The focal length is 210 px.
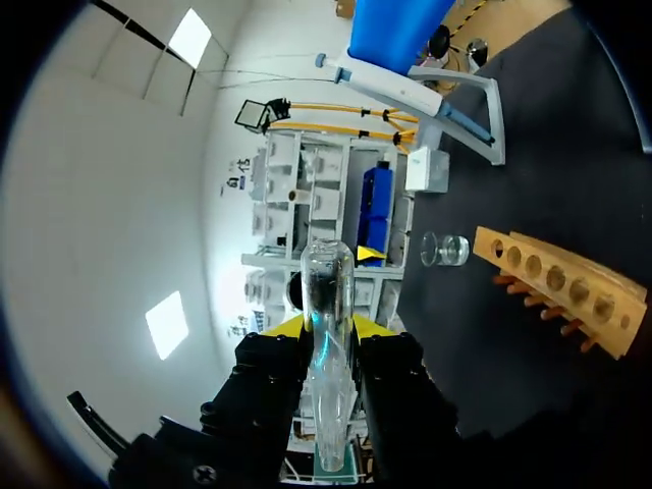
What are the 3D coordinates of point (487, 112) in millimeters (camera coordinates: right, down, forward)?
(289, -232, 265)

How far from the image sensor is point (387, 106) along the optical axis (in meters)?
2.066

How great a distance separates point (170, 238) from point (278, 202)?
48.25 inches

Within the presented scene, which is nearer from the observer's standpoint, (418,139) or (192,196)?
(418,139)

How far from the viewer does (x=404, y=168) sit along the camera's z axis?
6.864 feet

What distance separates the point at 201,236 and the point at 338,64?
276.0 cm

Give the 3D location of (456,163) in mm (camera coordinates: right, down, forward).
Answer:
(282, -167, 399)

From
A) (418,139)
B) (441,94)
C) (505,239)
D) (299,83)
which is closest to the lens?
(505,239)

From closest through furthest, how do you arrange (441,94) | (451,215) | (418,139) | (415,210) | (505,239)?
(505,239) → (451,215) → (418,139) → (415,210) → (441,94)

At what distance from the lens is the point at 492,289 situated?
0.270 m

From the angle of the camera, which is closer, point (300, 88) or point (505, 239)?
point (505, 239)

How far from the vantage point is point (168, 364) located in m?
1.550

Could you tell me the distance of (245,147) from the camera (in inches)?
85.94

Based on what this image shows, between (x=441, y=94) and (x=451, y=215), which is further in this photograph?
(x=441, y=94)

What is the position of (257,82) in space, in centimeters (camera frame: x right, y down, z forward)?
(-89.2, -191.0, 200.4)

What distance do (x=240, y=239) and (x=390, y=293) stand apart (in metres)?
1.784

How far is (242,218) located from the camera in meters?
2.347

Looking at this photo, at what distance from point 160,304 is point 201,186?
4.783 ft

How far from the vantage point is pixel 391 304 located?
2009 mm

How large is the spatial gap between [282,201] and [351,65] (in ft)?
5.583

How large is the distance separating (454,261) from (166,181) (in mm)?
2289

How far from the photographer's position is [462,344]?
0.320m

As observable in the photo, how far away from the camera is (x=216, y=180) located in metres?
2.254
